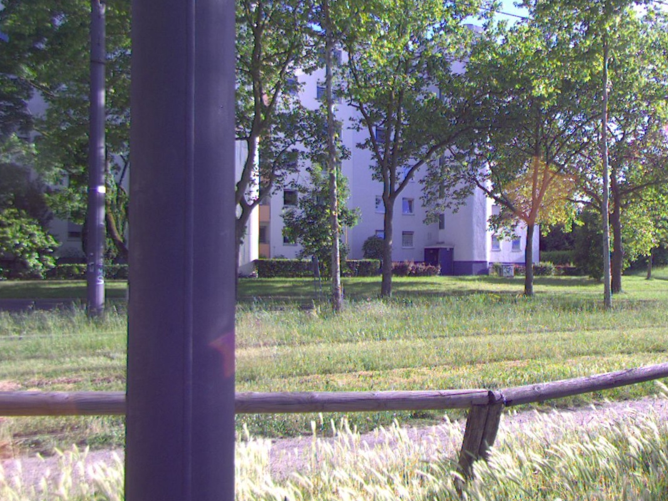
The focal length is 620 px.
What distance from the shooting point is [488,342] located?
964 cm

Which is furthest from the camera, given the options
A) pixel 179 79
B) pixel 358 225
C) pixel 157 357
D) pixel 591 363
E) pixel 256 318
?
pixel 358 225

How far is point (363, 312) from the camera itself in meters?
15.2

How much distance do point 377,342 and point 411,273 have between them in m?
31.1

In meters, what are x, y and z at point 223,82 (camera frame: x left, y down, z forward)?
(0.35, -0.52, 2.07)

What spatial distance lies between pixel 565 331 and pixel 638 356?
3.08 meters

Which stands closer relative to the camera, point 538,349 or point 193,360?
point 193,360

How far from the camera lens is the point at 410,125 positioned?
28.4 metres

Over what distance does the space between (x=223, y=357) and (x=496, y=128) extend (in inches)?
1021

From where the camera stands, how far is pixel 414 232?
53067mm

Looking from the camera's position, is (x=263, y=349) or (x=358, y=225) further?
(x=358, y=225)

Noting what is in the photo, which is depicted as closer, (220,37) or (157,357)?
(220,37)

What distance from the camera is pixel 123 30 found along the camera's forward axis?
6.32ft

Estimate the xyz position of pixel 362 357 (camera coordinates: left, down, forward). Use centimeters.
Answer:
(-41, 141, 850)

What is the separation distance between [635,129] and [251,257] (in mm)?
25266

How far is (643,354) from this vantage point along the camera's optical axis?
331 inches

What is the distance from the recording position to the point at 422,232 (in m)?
53.5

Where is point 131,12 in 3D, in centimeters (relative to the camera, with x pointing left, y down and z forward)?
(57, -65, 188)

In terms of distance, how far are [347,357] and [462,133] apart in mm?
23771

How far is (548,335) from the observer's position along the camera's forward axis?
9.87 metres

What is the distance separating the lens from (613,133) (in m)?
36.3

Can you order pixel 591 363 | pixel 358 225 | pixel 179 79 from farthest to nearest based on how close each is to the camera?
1. pixel 358 225
2. pixel 591 363
3. pixel 179 79

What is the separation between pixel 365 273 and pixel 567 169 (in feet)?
45.9
